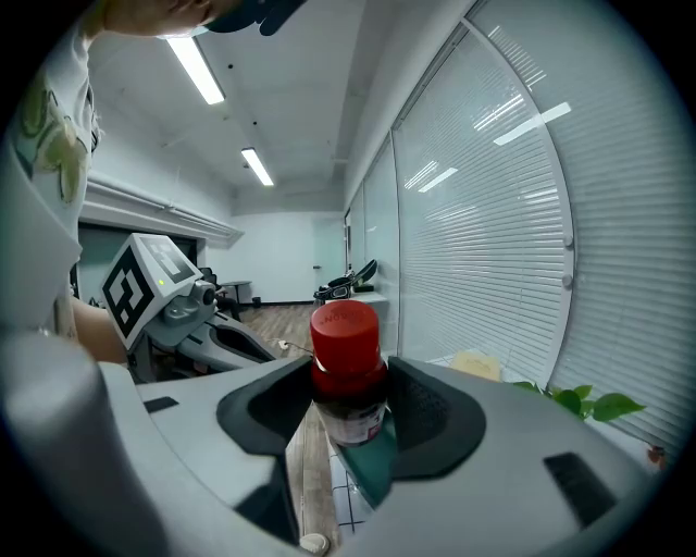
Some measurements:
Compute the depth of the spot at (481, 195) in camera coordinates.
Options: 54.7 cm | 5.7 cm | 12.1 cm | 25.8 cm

54.7 cm

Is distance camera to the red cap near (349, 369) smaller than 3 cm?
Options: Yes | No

No

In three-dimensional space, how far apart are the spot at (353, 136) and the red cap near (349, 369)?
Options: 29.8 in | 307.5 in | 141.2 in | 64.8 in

141.2 in

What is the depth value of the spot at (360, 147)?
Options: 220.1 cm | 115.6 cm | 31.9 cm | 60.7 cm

220.1 cm

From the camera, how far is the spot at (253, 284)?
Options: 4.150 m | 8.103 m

4.150 m

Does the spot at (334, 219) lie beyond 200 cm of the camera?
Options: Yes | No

Yes

